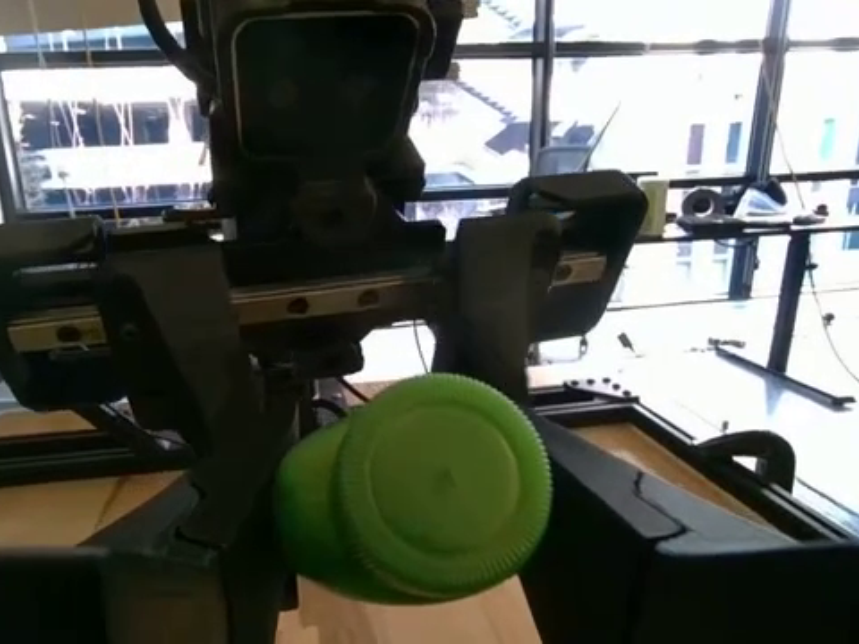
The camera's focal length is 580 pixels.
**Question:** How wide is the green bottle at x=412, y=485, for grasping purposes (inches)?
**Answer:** About 1.0 in across.

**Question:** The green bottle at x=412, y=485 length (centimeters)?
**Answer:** close to 3.6 cm

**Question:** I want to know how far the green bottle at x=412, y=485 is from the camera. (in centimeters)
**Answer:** Roughly 6.7 cm.

